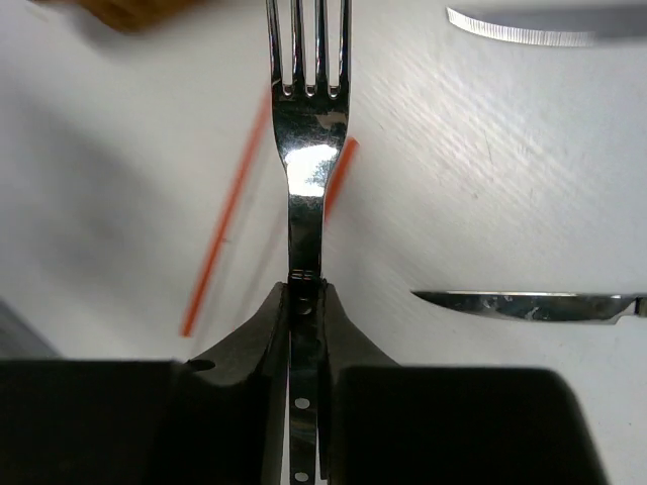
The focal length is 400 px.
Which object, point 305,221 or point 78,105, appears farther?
point 78,105

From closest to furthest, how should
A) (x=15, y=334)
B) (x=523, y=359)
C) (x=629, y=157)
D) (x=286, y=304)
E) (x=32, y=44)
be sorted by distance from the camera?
(x=286, y=304) → (x=629, y=157) → (x=523, y=359) → (x=32, y=44) → (x=15, y=334)

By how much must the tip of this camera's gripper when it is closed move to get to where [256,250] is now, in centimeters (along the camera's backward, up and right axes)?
(-11.6, 1.6, -3.9)

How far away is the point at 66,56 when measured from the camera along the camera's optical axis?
10.75 inches

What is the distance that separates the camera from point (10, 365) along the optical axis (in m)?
0.034

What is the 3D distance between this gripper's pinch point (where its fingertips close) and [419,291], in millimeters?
118

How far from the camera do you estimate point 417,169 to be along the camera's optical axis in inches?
9.24

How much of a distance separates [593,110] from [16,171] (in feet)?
1.278

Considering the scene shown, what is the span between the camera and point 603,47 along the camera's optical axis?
0.670ft

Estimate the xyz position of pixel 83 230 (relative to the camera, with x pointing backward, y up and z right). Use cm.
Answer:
(-29.4, 1.3, -18.0)

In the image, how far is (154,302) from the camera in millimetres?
290

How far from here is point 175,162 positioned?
0.268m

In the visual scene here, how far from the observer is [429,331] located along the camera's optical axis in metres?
0.249

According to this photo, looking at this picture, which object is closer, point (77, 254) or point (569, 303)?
point (569, 303)

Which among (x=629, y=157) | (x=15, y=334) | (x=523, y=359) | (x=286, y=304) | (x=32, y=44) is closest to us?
(x=286, y=304)

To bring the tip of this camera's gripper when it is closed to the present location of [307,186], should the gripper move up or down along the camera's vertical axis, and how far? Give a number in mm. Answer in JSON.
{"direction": "up", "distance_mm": 37}

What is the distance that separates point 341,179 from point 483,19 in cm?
11.7

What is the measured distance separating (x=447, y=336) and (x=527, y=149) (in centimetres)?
12.0

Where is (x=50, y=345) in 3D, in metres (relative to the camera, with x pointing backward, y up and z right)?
(-0.320, -0.079, -0.224)

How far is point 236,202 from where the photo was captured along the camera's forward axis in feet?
0.863

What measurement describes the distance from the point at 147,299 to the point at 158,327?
23 millimetres

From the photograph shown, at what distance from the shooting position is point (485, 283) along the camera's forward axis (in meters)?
0.237

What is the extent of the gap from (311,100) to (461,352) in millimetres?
188

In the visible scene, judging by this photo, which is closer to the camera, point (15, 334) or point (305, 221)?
point (305, 221)

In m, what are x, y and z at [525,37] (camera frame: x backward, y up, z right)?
(-0.211, 0.114, 0.109)

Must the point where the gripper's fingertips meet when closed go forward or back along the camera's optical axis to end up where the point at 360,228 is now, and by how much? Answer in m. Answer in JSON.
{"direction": "forward", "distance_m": 0.099}

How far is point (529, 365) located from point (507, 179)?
11.3 cm
